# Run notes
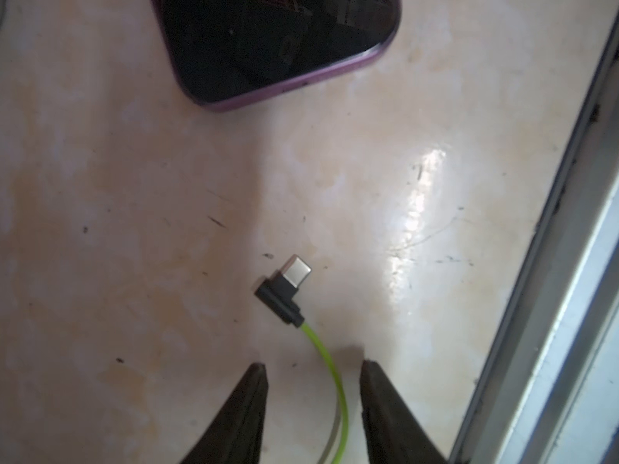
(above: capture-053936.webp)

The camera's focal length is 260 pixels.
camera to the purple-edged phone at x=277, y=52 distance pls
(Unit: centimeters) 7.9
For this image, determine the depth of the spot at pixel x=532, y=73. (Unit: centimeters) 8.1
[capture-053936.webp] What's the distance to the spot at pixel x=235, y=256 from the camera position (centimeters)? 9.8
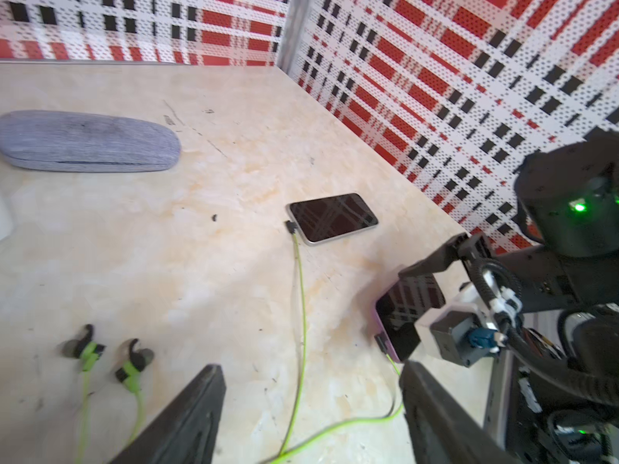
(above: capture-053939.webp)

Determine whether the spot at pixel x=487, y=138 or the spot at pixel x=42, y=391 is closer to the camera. spot at pixel x=42, y=391
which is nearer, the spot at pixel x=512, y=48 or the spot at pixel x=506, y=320 spot at pixel x=506, y=320
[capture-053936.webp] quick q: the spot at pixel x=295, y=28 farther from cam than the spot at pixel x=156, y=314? nope
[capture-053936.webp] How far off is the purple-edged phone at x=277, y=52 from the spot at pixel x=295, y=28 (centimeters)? 0.8
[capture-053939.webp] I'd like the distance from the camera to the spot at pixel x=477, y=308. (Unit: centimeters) 21.8
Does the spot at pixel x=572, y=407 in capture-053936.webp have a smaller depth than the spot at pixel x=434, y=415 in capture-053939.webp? nope
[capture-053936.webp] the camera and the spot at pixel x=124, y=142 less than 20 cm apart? yep
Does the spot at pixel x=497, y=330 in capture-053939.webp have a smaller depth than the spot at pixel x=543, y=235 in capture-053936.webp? nope
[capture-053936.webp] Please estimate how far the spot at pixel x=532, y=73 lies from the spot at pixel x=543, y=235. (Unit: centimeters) 5.0
